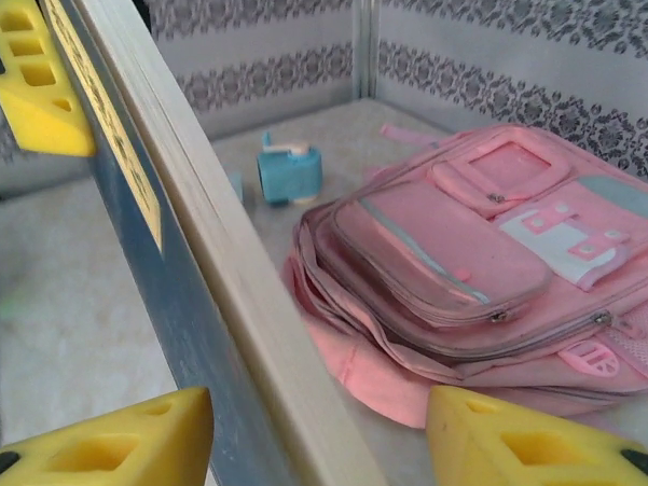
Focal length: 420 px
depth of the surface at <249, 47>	779 mm.
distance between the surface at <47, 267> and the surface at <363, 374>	416 mm.
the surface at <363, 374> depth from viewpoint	340 mm.
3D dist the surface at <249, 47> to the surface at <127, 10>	737 mm.
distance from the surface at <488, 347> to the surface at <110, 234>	482 mm.
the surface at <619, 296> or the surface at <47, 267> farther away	The surface at <47, 267>.
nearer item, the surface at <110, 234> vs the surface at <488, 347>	The surface at <488, 347>.
